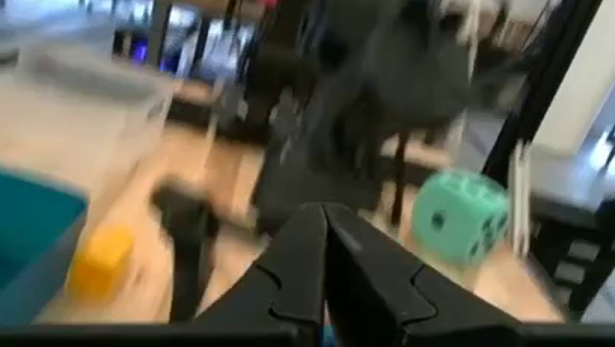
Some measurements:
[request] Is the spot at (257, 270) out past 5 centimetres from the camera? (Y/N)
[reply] Y.
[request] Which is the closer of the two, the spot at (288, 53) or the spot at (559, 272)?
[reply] The spot at (288, 53).
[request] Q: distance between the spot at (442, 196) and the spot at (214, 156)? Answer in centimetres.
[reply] 28.1 centimetres.
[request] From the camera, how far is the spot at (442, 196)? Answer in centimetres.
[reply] 55.9 centimetres.
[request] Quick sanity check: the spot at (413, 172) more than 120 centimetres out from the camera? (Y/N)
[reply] N.
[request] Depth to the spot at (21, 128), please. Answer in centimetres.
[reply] 50.6 centimetres.
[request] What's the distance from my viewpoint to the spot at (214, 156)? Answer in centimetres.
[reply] 62.2 centimetres.
